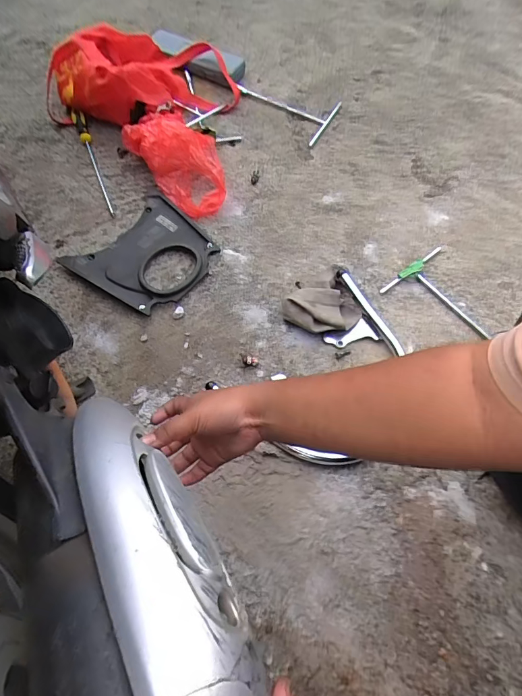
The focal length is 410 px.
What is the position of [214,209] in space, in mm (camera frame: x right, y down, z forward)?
(-102, -306, 901)

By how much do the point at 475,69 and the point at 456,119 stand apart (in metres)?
0.259

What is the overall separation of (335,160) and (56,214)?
0.658m

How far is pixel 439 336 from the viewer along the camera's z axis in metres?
0.798

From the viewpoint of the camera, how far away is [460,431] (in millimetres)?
333

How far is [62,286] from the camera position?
33.17 inches

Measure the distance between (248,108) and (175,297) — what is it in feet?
1.828

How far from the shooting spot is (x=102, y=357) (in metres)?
0.787

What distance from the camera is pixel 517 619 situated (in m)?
0.612

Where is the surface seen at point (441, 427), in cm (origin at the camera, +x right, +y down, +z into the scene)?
(15.0, 6.7, 34.0)

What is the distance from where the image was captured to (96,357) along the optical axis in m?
0.786

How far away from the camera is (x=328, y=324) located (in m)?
0.769

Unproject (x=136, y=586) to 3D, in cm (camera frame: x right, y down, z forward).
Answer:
(-8.8, 16.8, 28.8)

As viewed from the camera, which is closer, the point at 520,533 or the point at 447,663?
the point at 447,663

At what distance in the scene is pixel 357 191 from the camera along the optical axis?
951 millimetres

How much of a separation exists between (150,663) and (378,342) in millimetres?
642

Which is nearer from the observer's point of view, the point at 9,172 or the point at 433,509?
the point at 433,509

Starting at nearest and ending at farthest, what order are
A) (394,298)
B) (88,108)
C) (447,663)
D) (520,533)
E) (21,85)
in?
(447,663)
(520,533)
(394,298)
(88,108)
(21,85)

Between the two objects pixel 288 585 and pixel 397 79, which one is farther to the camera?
pixel 397 79

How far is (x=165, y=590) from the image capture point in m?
0.287

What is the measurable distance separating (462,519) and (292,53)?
116.1cm

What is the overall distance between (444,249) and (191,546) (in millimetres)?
806

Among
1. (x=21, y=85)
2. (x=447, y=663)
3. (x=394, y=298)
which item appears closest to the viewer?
(x=447, y=663)
